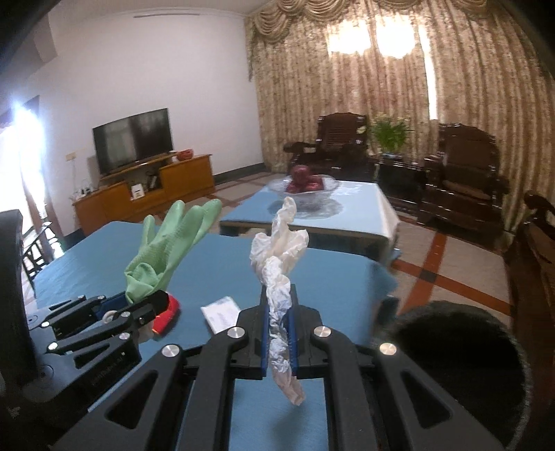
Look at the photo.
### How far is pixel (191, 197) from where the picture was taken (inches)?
113.1 inches

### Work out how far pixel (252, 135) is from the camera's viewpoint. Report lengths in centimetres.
372.0 centimetres

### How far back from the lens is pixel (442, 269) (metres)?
1.059 metres

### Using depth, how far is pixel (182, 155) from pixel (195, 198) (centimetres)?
66.4 centimetres

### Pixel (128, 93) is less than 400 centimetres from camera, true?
Yes

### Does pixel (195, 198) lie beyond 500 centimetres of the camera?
No

